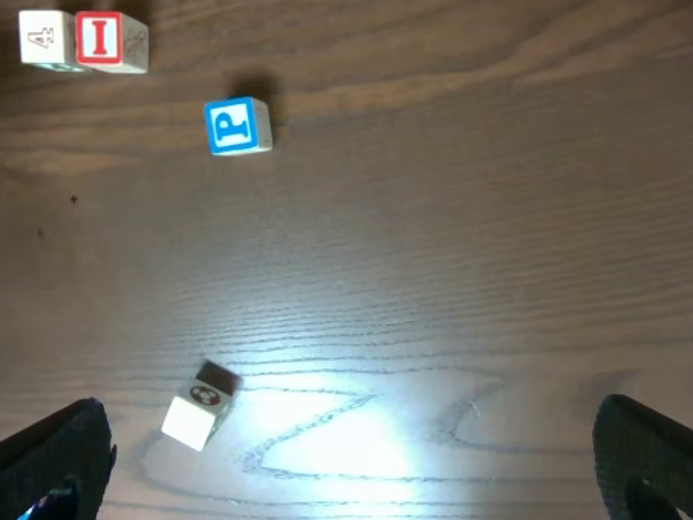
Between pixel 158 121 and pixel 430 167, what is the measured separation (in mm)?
181

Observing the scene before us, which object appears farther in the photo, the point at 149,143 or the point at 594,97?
the point at 149,143

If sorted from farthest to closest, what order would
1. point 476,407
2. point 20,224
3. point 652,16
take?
point 20,224
point 476,407
point 652,16

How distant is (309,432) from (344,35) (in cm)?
26.2

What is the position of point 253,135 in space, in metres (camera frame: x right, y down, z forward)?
(-0.054, -0.072, 0.286)

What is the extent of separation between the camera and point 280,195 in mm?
321

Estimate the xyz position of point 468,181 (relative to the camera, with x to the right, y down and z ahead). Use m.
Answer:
(0.074, -0.048, 0.301)

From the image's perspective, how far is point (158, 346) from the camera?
0.355 m

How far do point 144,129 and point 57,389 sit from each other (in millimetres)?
209

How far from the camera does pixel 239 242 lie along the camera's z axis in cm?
33.2

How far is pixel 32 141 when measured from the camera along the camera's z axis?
13.47 inches

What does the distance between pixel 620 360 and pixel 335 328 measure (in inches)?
7.03

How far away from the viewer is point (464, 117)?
295 mm

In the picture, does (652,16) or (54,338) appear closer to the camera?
(652,16)

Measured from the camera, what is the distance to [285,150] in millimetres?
316

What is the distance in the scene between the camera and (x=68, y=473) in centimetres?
8.2

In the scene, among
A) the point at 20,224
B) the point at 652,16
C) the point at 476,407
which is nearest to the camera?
the point at 652,16

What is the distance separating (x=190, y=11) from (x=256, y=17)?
0.144ft

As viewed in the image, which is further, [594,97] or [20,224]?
[20,224]

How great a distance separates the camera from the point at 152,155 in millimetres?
330

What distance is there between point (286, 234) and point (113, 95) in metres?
0.149

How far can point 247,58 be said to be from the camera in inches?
12.17

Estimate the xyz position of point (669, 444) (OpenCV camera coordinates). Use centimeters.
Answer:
(4.9, 2.8, 7.5)
